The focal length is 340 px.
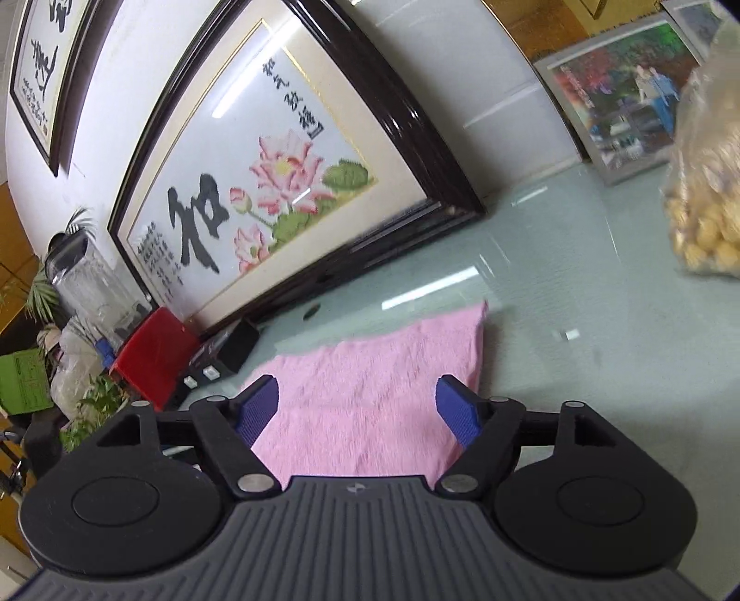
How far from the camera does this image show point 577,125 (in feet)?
0.770

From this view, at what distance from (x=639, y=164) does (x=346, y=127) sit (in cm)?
31.2

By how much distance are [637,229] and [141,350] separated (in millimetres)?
761

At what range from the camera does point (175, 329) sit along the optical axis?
25.90 inches

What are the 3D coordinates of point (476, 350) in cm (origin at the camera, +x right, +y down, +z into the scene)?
(7.2, 2.9, 20.2)

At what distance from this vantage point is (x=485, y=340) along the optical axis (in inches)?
8.72

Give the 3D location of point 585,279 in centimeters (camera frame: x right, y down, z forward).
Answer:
(14.8, -1.5, 19.0)

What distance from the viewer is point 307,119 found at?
378 millimetres

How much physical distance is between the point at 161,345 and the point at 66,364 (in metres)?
0.722

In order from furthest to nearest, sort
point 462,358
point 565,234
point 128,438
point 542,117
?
1. point 542,117
2. point 565,234
3. point 462,358
4. point 128,438

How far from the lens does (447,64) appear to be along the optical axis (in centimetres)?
31.6

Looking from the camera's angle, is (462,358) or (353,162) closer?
(462,358)

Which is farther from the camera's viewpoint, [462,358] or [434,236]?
[434,236]

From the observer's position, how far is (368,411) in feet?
0.730

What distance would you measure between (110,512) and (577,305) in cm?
23.0

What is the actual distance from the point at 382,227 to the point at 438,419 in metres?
0.269

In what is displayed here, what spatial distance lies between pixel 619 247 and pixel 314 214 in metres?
0.364

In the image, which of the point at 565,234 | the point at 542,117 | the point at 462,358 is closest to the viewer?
the point at 462,358

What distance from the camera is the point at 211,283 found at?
2.106 ft

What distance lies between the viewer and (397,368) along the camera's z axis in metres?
0.236

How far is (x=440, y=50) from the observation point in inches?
12.08

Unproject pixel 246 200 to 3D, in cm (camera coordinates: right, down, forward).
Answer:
(-17.3, -15.6, 49.3)

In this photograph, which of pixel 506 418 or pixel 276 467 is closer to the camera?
pixel 506 418
